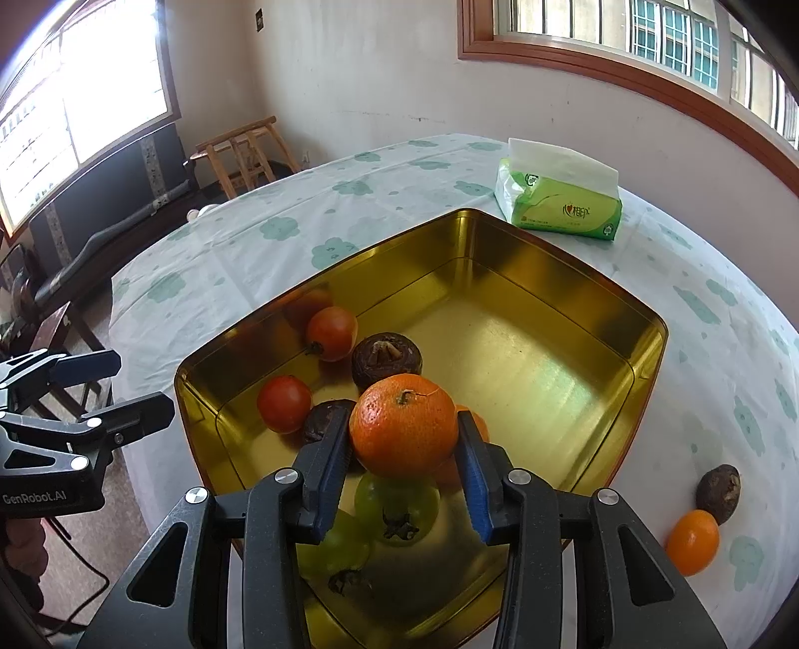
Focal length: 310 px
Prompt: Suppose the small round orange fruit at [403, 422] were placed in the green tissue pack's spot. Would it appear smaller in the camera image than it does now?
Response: yes

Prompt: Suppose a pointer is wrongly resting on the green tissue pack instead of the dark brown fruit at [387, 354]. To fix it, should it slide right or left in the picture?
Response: left

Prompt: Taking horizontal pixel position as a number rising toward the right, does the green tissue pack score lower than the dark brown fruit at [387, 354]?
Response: no

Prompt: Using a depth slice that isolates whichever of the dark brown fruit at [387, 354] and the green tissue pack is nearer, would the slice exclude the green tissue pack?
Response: yes

